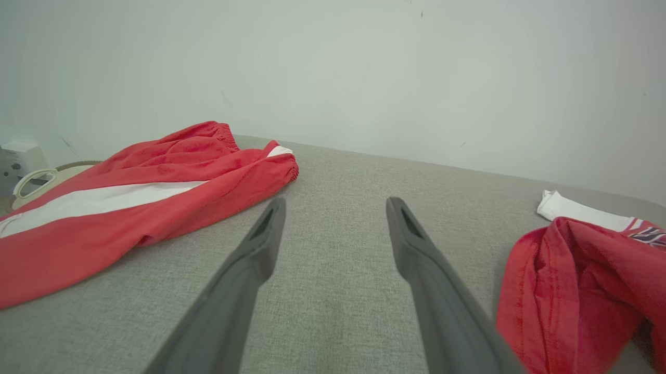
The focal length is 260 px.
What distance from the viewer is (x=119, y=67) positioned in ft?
1.80

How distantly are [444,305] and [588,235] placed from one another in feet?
0.73

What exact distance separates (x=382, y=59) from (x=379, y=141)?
177mm

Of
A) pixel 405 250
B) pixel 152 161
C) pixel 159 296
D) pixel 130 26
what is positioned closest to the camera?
pixel 405 250

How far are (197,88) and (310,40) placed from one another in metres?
0.27

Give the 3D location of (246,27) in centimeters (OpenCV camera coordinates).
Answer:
(-16.8, -30.4, 50.8)

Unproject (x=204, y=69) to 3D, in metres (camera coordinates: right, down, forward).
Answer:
(-0.272, -0.235, 0.545)

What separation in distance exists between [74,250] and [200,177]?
0.11 meters

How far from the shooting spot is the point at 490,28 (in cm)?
49.0

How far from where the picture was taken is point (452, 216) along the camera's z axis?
287mm

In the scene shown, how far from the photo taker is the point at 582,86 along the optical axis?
0.53 metres

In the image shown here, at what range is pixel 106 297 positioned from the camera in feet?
0.55

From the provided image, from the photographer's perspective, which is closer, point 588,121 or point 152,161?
point 152,161

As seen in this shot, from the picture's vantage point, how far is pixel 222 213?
23.4 centimetres

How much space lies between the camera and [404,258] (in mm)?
81

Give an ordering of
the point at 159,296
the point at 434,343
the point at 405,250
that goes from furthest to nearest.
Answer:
1. the point at 159,296
2. the point at 405,250
3. the point at 434,343

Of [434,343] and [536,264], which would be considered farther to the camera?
[536,264]

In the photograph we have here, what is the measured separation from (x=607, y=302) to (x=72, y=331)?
1.230 feet

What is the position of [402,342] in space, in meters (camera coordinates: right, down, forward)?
(0.048, 0.108, 0.165)

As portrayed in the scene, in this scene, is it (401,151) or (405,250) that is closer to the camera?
(405,250)

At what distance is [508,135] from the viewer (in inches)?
23.15

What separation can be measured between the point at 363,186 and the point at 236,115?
40.2cm

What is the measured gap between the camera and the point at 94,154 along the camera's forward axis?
25.35 inches
